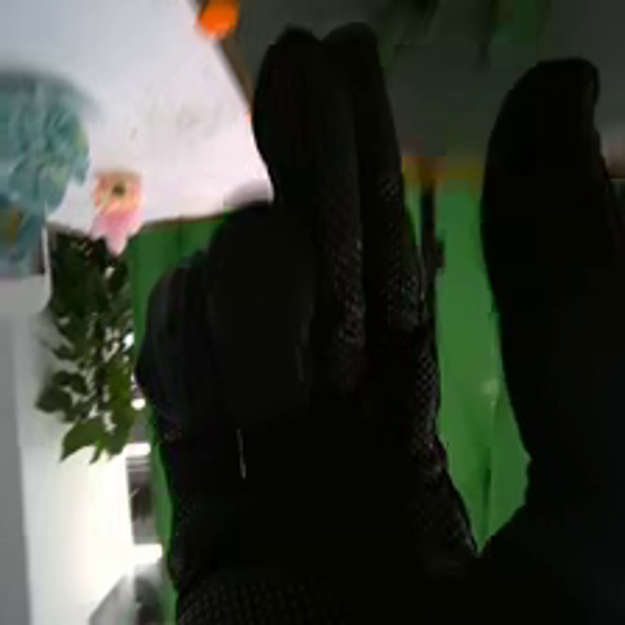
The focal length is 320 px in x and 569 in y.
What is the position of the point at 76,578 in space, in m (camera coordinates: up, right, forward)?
(-1.276, -2.014, 2.636)

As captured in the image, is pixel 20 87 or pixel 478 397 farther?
pixel 478 397

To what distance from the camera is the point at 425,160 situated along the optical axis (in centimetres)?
34.7

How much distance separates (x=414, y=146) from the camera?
0.307 m

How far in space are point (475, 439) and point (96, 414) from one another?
9.007 ft

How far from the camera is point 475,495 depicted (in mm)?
1346

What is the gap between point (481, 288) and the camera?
4.224 feet

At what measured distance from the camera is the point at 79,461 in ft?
8.760

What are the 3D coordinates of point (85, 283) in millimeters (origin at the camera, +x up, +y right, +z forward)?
(117, -1760, 2387)

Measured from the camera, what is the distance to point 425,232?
0.466 m

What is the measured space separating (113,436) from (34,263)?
0.933 metres

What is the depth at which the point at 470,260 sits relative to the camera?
1.287 meters

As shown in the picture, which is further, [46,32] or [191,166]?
[191,166]

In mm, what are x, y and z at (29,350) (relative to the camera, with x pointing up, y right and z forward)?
(-163, -2074, 2265)

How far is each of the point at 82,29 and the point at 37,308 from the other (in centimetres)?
271.0

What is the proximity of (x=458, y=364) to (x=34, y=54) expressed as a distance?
138.7 centimetres

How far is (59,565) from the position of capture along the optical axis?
97.87 inches

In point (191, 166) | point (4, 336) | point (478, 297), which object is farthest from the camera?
point (4, 336)

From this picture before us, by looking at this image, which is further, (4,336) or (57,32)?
(4,336)

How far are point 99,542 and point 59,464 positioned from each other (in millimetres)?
641

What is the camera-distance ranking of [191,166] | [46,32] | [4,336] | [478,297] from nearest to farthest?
[46,32]
[191,166]
[478,297]
[4,336]

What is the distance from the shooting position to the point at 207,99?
0.630 ft

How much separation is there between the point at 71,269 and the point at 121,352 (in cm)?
52.9
